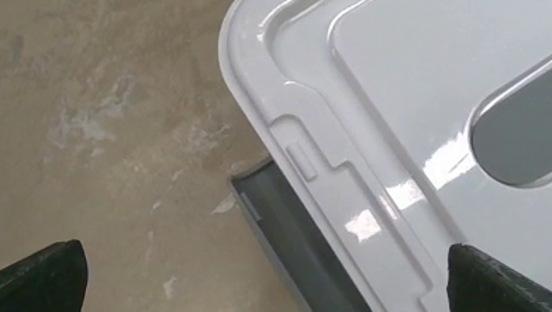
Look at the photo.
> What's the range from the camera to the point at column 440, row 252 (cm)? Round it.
21
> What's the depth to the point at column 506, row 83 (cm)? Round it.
22
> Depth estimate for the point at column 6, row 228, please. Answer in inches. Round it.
15
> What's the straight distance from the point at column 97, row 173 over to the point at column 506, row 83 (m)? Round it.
0.26
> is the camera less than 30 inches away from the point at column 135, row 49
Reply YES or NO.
YES
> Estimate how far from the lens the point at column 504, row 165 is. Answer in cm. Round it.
22
